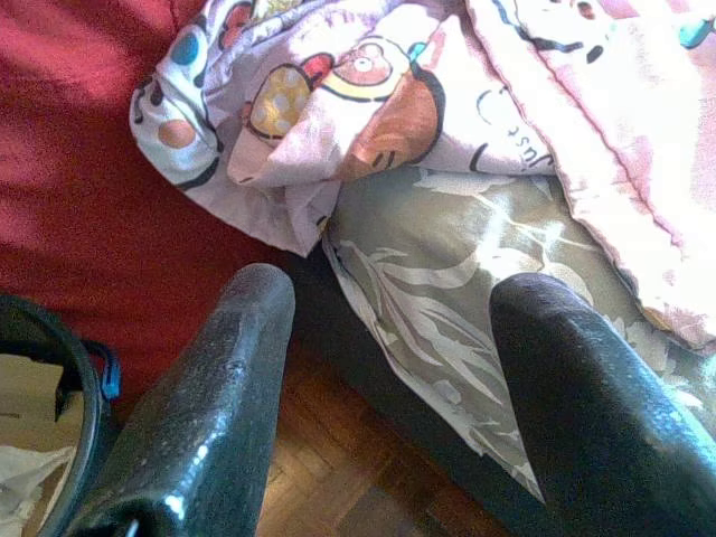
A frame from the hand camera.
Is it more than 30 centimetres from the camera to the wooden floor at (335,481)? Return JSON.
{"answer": true}

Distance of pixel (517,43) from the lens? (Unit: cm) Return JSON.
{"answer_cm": 39.0}

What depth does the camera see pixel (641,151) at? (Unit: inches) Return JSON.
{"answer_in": 13.6}

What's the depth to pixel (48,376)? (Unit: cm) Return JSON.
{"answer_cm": 45.0}

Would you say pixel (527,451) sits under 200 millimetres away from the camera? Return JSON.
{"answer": true}

